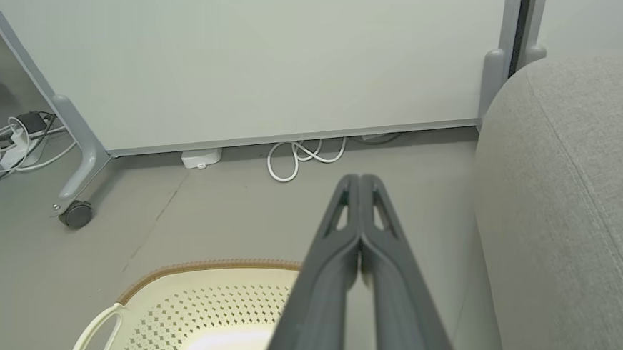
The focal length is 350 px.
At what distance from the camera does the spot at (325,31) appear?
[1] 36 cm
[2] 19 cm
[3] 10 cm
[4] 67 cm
4

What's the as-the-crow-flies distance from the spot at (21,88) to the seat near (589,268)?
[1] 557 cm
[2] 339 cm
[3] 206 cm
3

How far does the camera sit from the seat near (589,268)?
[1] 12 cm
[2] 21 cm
2

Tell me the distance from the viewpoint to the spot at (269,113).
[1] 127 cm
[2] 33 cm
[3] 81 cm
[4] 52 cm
3

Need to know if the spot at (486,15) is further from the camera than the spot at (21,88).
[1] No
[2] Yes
1

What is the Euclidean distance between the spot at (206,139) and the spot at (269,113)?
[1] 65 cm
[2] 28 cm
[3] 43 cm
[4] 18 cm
4

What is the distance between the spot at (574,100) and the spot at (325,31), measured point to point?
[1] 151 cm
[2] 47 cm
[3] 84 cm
2

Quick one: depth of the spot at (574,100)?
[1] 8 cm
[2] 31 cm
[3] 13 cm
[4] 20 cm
2

